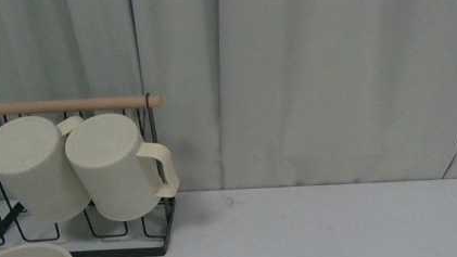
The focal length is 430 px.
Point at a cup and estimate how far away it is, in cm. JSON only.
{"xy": [109, 154], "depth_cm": 42.2}
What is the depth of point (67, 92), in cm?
53.7
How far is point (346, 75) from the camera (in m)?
0.538
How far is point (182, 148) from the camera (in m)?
0.591
